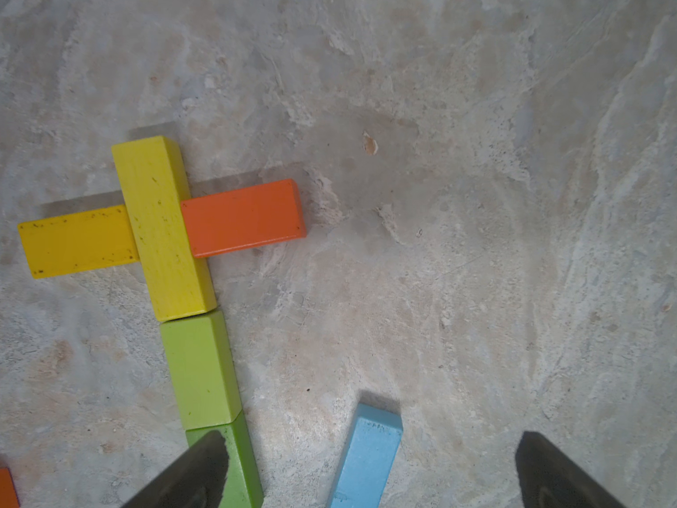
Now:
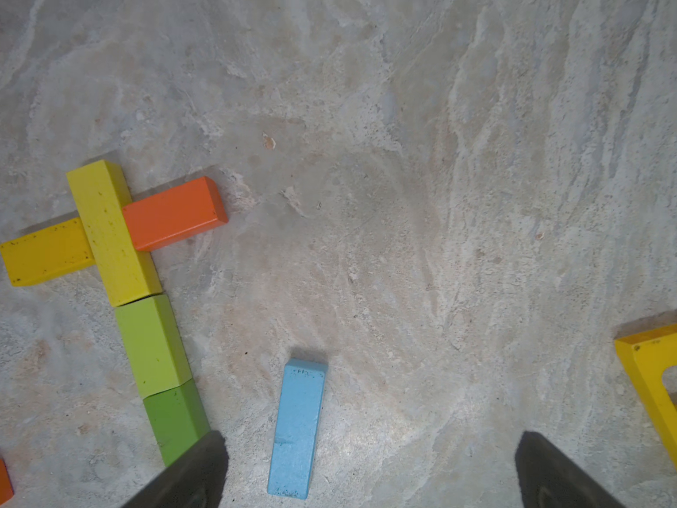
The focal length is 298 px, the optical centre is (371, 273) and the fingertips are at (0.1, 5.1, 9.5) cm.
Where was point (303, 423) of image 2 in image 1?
[370, 480]
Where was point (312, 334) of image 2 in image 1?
[387, 379]
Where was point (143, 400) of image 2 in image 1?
[185, 429]
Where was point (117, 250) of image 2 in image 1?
[170, 254]
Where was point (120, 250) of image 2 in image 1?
[174, 255]
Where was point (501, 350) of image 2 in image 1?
[596, 425]
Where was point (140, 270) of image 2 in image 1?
[196, 282]
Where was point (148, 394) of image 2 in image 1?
[193, 427]
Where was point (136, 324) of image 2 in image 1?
[186, 346]
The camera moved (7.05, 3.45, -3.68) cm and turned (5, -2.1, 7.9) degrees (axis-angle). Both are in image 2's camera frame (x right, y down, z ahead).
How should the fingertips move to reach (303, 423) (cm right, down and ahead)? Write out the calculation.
Match in image 1: (370, 480)
Lens distortion: small
Without the rotation = (370, 480) rotated by (-5, 2.1, -7.9) degrees = (414, 519)
Shift in x = 414 - 303 = 111 px
Pixels from centre = 414 - 371 = 43 px
Depth = (focal length * move right - pixels from centre * move ahead) / shift = (298 * 7.05 - 43 * (-3.68)) / 111 = (2100.9 - (-158.24)) / 111 = 2259.14 / 111 = 20.4 cm
Right of the camera: about -4.7 cm
Down from the camera: about 9.5 cm
From the fingertips = (right, down, depth) - fingertips = (-4.7, 9.5, 20.4) - (0.1, 5.1, 9.5) = (-4.8, 4.4, 10.9) cm
If I closed now, would that point be between the fingertips? no
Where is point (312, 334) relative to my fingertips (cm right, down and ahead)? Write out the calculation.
Match in image 1: (387, 379)
Lens distortion: small
Without the rotation = (387, 379) rotated by (-5, 2.1, -7.9) degrees = (416, 406)
Shift in x = 416 - 312 = 104 px
Pixels from centre = 416 - 371 = 45 px
Depth = (focal length * move right - pixels from centre * move ahead) / shift = (298 * 7.05 - 45 * (-3.68)) / 104 = (2100.9 - (-165.6)) / 104 = 2266.5 / 104 = 21.8 cm
Right of the camera: about -4.4 cm
Down from the camera: about 4.1 cm
From the fingertips = (right, down, depth) - fingertips = (-4.4, 4.1, 21.8) - (0.1, 5.1, 9.5) = (-4.5, -1.0, 12.3) cm
If I closed now, would that point be between the fingertips? no
